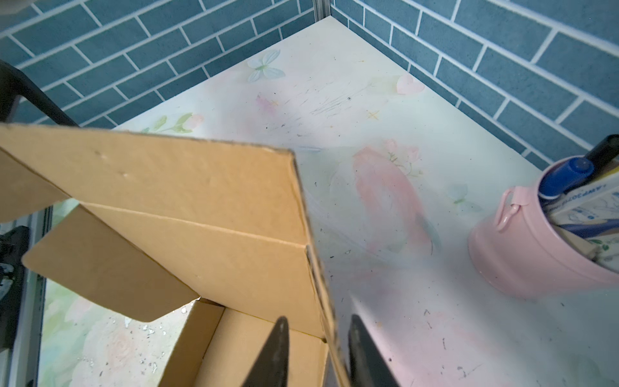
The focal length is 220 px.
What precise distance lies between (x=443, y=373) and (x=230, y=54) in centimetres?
72.0

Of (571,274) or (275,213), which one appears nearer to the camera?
(275,213)

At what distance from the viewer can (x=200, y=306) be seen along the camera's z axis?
245 mm

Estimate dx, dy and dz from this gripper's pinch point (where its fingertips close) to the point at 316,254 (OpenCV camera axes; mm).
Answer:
(2, -31, -8)

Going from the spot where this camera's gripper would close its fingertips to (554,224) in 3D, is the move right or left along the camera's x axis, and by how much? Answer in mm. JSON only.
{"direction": "right", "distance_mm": 207}

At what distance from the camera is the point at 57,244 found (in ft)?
0.436

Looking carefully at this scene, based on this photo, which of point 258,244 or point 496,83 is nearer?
point 258,244

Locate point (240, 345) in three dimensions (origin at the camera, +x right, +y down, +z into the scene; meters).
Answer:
(-0.089, 0.161, 0.262)

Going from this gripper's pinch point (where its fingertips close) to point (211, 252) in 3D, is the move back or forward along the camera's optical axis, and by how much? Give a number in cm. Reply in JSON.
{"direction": "forward", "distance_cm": 4.2}

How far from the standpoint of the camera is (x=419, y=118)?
378mm

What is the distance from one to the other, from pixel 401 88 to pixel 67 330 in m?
0.643

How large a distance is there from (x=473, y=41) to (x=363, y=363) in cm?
42.2

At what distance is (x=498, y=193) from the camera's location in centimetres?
30.1

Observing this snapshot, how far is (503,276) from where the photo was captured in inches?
9.06

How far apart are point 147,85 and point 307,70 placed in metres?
0.389

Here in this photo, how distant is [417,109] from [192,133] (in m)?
0.441

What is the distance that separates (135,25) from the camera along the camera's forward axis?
445mm

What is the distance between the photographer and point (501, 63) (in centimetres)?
29.7

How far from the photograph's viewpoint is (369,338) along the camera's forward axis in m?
0.250

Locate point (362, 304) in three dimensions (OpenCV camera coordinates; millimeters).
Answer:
(58, 115, 266)

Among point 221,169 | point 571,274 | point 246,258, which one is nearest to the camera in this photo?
point 221,169

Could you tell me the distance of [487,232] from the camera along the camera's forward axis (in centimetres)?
23.8

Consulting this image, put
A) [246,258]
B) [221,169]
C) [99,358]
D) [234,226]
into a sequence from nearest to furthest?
[221,169] < [234,226] < [246,258] < [99,358]

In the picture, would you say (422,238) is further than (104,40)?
No

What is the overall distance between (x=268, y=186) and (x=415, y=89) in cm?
43.6

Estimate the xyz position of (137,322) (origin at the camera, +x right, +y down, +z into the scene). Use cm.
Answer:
(-24.2, 15.3, 29.7)

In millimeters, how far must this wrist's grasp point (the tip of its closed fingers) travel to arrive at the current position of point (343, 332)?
188
